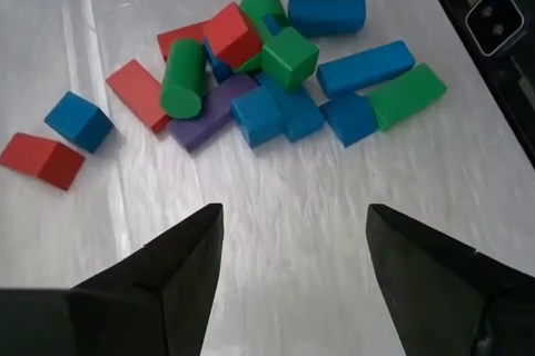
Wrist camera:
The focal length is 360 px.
[request] Which side of the image, right or left, is nearer to the red block near [37, 156]?
Options: left | right
[reply] left
[request] Trimming the picture strip by strip from its top, does the plain green block near [405, 95] survive longer than the red block near [37, 156]?
Options: no | yes
[reply] no
[request] Which side of the red block near [37, 156] needs a block so the solid blue cube block near [375, 66] can't slide sideways into it, left or right, from the camera's view?
Options: right | left
[reply] right
[request] Reading the picture as a north-up map, is the red block near [37, 156] further south than the solid blue cube block near [375, 66]?
Options: yes | no
[reply] yes
